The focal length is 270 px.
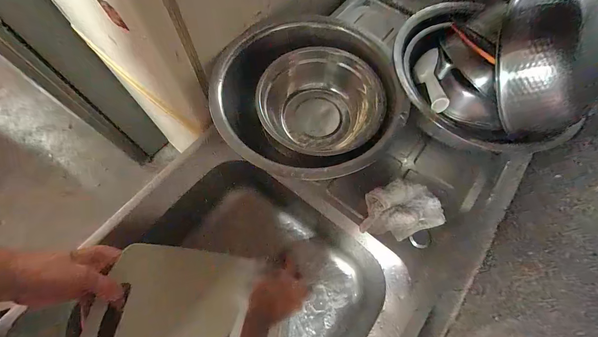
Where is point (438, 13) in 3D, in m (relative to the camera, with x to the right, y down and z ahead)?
(0.282, -0.313, 0.543)

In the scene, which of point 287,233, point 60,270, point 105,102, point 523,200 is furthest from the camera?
point 105,102

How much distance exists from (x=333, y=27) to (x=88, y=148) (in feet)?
4.954

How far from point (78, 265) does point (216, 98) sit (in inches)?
12.21

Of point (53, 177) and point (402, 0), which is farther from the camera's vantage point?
point (53, 177)

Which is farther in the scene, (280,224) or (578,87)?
(280,224)

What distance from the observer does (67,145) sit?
146.2cm

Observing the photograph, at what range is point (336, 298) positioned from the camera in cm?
57.7

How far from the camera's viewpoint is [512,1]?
0.387m

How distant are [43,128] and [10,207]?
44.3 cm

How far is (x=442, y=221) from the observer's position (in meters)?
0.465

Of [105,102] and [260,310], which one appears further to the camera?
[105,102]

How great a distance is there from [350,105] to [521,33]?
0.289 meters

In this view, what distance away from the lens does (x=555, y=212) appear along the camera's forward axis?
432 millimetres

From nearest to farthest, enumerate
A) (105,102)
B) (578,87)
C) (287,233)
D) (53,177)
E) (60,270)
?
1. (60,270)
2. (578,87)
3. (287,233)
4. (105,102)
5. (53,177)

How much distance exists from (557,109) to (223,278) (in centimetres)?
61.7

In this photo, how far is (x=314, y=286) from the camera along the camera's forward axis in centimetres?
59.4

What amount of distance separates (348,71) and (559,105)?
1.144 feet

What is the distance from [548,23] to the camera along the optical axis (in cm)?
39.4

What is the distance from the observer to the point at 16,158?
4.854ft

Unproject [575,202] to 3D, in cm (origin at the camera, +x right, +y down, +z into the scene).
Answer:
(43.3, 5.4, 42.1)

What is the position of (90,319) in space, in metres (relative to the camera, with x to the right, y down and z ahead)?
(-0.330, 0.238, 0.425)

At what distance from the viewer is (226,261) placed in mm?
480
